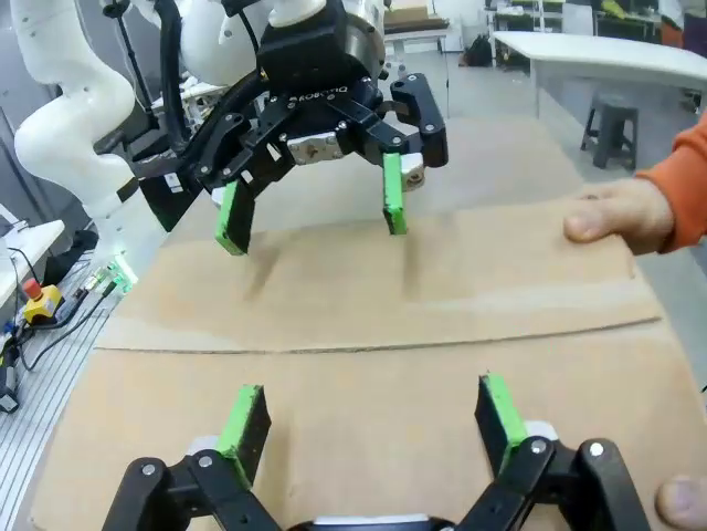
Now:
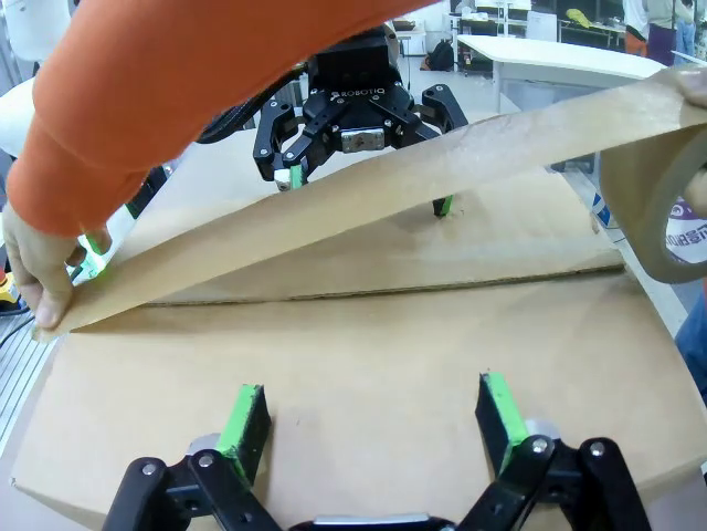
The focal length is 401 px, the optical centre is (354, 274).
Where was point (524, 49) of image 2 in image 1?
[556, 44]
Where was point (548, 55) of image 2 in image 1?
[581, 50]
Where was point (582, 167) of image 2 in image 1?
[625, 164]
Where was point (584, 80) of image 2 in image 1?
[622, 75]
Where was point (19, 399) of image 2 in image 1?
[54, 413]
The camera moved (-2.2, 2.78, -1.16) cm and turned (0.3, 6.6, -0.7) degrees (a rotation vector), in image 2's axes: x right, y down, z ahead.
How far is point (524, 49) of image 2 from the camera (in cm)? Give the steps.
Match in image 1: (556, 44)
Lens distortion: too large to triangulate
Estimated depth ≈ 128.7 cm
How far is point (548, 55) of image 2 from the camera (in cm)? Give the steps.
Match in image 1: (581, 50)
Lens distortion: too large to triangulate
Estimated depth ≈ 120.1 cm
